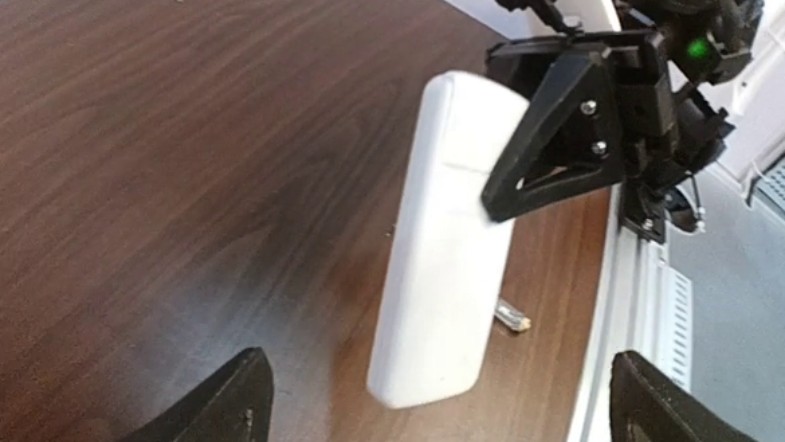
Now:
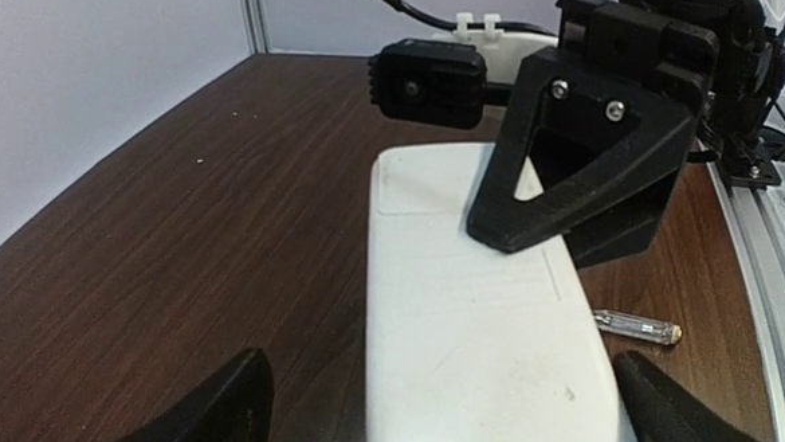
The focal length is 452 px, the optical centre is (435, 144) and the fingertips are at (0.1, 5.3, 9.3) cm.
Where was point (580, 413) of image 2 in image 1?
[463, 375]
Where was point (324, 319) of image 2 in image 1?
[245, 197]
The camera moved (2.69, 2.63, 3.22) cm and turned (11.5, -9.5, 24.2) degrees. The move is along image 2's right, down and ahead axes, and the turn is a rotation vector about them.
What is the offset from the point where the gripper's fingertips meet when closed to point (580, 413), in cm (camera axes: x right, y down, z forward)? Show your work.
In image 1: (463, 375)
Lens distortion: too large to triangulate
Depth by eye ≈ 7.3 cm
Right of the camera ≈ 2.8 cm
Down from the camera ≈ 5.1 cm
From the fingertips = (right, down, depth) - fingertips = (2.8, 5.1, 7.3) - (0.1, 5.3, 9.3) = (2.7, -0.2, -2.0) cm
Between the fingers? maybe
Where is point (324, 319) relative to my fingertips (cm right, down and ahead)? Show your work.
In image 1: (245, 197)
Lens distortion: significant, but it mostly cancels in the depth
Corrected for the turn = (245, 197) rotated by (-11.5, 9.5, -24.2) degrees = (375, 345)
Disparity in x = 375 - 324 = 51 px
Pixels from centre = 375 - 435 = -60 px
Depth = (focal length × move right - pixels from centre × move ahead) / disparity = (452 × 2.69 - (-60) × 3.22) / 51 = (1215.88 - (-193.2)) / 51 = 1409.08 / 51 = 27.6 cm
Right of the camera ≈ -7.3 cm
Down from the camera ≈ 11.4 cm
From the fingertips = (right, down, depth) - fingertips = (-7.3, 11.4, 27.6) - (0.1, 5.3, 9.3) = (-7.4, 6.1, 18.3) cm
Between the fingers? no
